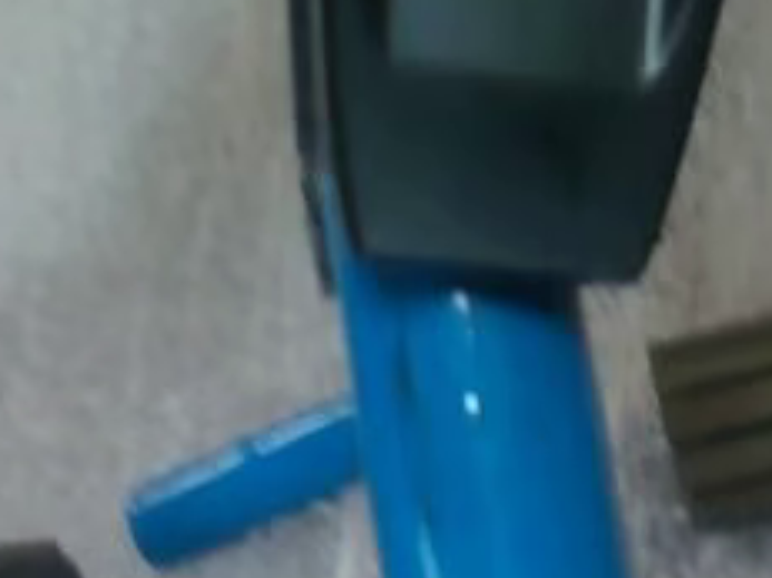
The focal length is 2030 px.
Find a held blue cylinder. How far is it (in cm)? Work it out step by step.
Pixel: (489, 529)
Edges: (383, 560), (617, 522)
Span in the image = √((617 − 383)² + (560 − 522)²) = 237 px
Physical span ≈ 1.7 cm
Distance from the camera = focal length × physical span / span in the image = 2030 × 1.7 / 237 = 14.6 cm
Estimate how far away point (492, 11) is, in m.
0.140
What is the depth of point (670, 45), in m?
0.144
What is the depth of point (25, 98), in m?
0.538
